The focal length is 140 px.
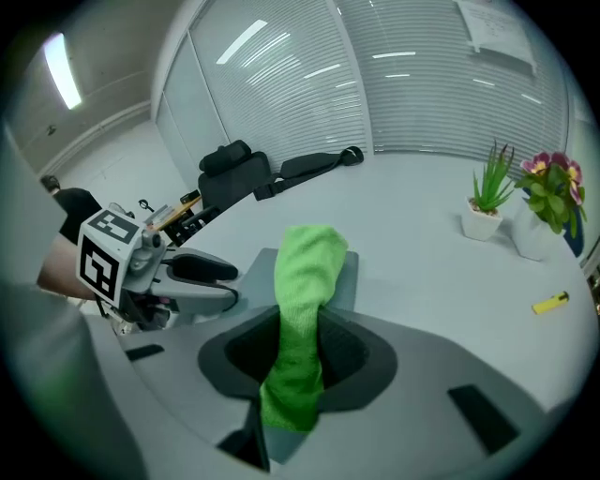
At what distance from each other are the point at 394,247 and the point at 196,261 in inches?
10.99

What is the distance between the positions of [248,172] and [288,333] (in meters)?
1.057

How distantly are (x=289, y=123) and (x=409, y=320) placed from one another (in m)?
0.967

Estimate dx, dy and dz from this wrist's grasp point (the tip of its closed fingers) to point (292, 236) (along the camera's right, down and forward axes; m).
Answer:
(0.002, -0.053, 0.015)

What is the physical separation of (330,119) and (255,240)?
2.350 feet

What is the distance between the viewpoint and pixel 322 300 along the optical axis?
0.104 metres

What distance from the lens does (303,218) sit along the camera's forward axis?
0.963 feet

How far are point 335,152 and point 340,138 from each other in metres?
0.082

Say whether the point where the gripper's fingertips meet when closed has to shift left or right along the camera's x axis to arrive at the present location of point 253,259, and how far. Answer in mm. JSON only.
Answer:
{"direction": "left", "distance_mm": 72}

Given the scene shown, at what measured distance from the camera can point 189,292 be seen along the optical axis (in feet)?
0.396

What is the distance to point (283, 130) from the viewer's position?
747 mm

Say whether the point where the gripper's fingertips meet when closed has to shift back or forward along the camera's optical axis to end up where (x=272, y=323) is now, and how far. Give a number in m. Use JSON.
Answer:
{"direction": "back", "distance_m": 0.019}

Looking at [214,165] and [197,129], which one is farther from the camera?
[197,129]

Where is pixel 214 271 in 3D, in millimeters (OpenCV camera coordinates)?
(-128, 52, 191)

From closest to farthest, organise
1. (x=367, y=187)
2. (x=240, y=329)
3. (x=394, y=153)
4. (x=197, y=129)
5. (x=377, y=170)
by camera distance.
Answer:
(x=240, y=329) → (x=367, y=187) → (x=377, y=170) → (x=394, y=153) → (x=197, y=129)

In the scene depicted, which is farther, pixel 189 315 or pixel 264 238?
pixel 264 238

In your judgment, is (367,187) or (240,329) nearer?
(240,329)

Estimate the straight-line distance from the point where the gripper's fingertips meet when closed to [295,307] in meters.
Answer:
0.011

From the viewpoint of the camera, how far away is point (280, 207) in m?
0.374

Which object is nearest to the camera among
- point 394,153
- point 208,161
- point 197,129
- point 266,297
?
point 266,297

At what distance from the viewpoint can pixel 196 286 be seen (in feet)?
0.431

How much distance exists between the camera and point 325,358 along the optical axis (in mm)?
82

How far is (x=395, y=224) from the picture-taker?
0.199 metres

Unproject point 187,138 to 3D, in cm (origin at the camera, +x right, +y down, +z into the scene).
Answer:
(-140.4, -125.1, 129.1)

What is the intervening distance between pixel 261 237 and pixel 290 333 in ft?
0.708

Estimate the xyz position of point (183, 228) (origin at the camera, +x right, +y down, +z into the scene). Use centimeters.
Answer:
(-104.5, -7.9, 106.8)

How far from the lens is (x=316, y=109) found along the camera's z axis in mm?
576
